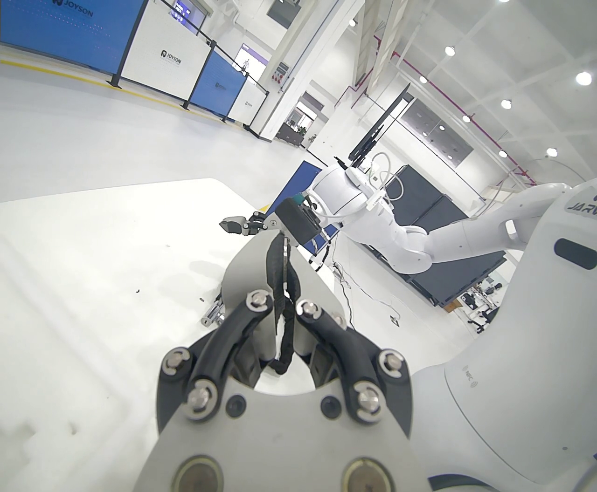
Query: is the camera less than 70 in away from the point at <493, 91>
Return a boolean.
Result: false
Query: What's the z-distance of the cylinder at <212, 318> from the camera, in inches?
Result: about 14.3 in
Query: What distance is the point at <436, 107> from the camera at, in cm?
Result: about 573.4 cm
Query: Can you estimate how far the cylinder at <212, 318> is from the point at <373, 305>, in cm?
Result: about 253.2 cm
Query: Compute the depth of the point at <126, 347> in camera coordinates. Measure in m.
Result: about 0.262 m
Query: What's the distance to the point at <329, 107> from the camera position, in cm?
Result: about 644.0 cm
